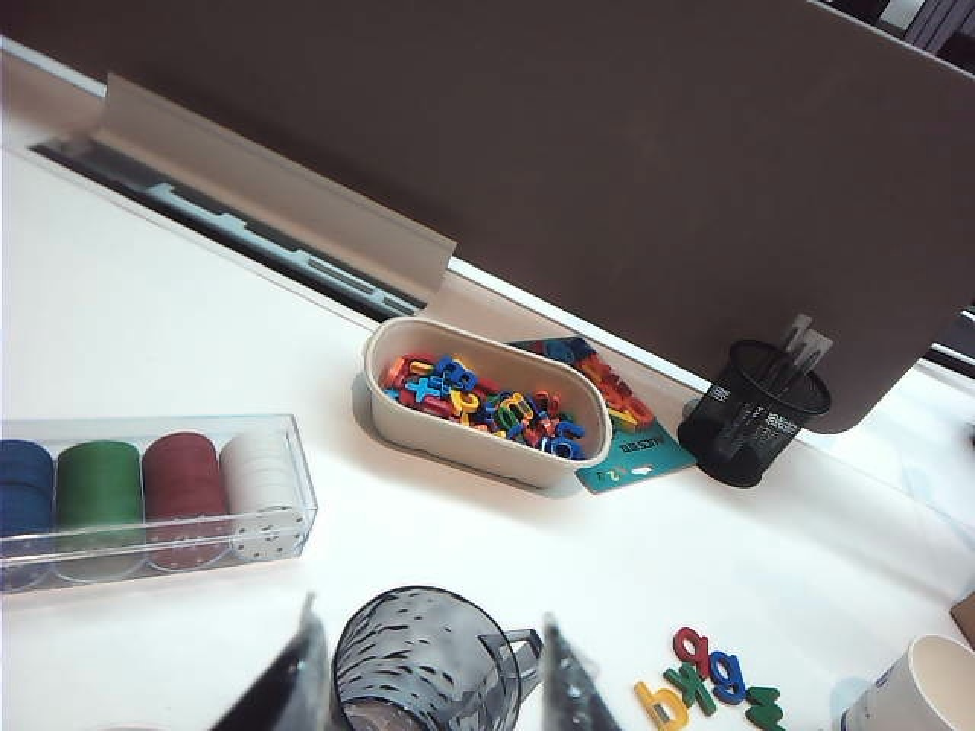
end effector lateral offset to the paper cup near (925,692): right: 10 inches
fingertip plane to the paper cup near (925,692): 8 inches
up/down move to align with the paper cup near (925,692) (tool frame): down: 12 inches
